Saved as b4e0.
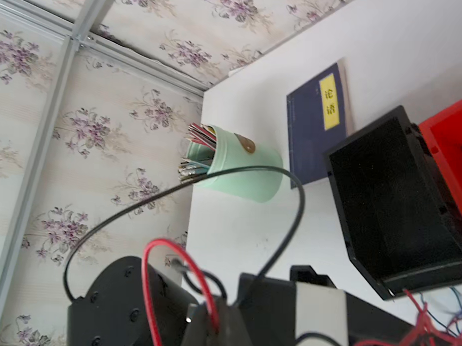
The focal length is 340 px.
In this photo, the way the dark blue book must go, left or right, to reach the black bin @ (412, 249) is right.
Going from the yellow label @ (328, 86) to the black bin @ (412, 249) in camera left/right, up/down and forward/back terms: 42 millimetres to the right, 210 millimetres down and 174 millimetres back.
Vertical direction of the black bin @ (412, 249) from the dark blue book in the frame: down
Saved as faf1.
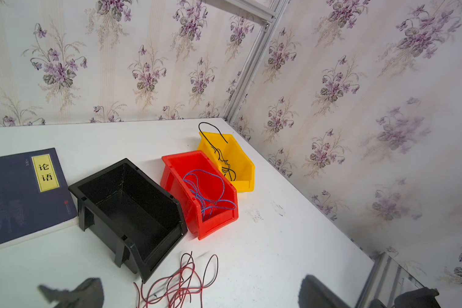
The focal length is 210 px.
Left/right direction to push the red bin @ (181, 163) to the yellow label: left.
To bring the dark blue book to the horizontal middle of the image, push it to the right.
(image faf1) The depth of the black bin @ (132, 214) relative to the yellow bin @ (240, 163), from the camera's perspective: closer.
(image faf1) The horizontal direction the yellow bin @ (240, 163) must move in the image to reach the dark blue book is left.
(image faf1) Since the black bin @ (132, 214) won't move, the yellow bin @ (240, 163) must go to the left in the image to meet it.
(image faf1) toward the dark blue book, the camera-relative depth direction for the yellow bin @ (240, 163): closer
